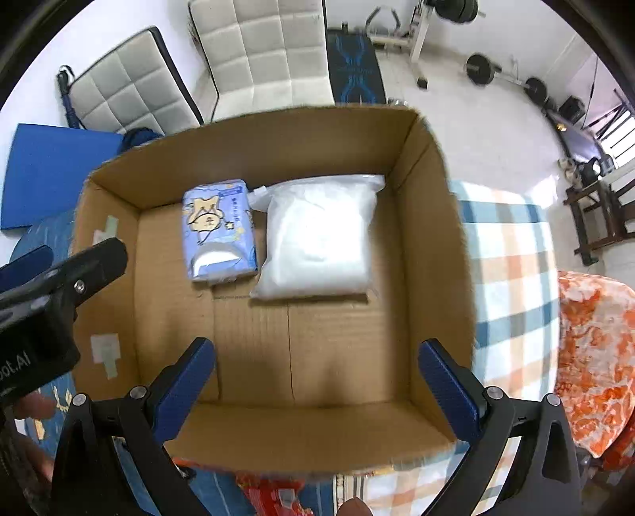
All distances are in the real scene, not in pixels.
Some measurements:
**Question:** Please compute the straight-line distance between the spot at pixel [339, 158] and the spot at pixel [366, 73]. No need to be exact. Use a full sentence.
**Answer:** A string stretched from the spot at pixel [339, 158] to the spot at pixel [366, 73] would measure 1.19 meters.

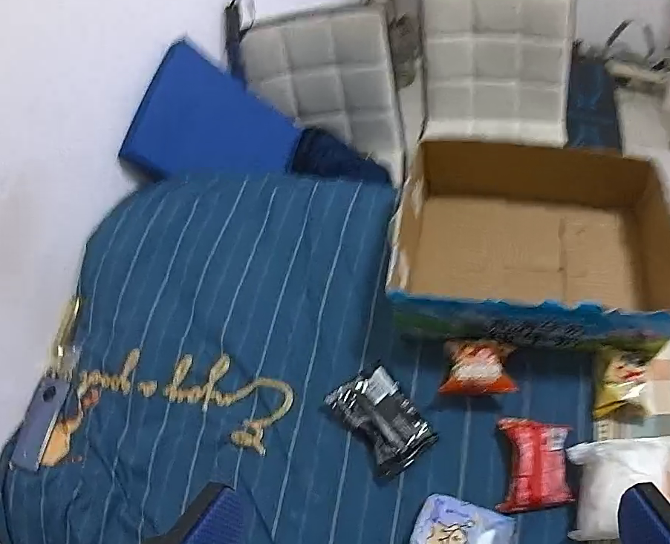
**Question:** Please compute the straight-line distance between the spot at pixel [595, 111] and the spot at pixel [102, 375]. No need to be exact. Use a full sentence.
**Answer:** A string stretched from the spot at pixel [595, 111] to the spot at pixel [102, 375] would measure 1.78 meters.

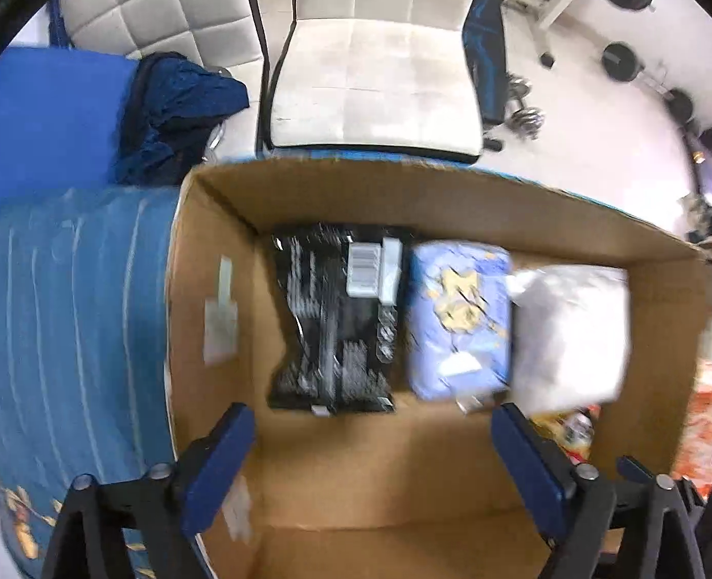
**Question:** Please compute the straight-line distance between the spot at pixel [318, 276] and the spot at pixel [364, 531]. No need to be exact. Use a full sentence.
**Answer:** A string stretched from the spot at pixel [318, 276] to the spot at pixel [364, 531] would measure 0.21 meters.

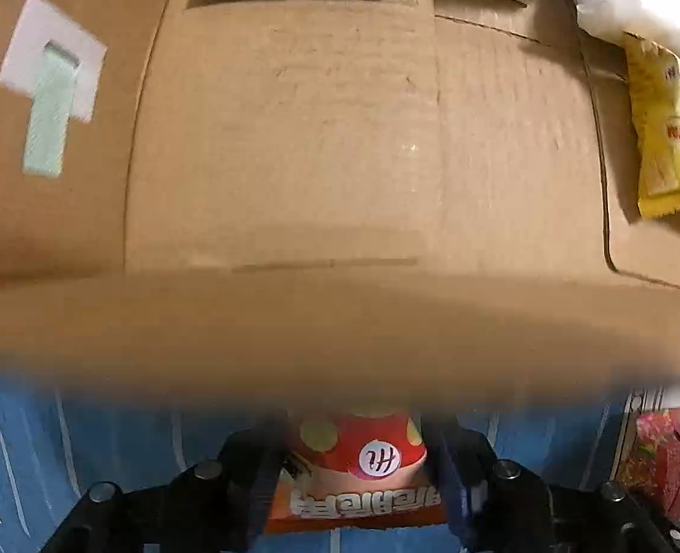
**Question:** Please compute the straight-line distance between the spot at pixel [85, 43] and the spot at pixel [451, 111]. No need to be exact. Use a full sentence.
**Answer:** A string stretched from the spot at pixel [85, 43] to the spot at pixel [451, 111] would measure 0.13 meters.

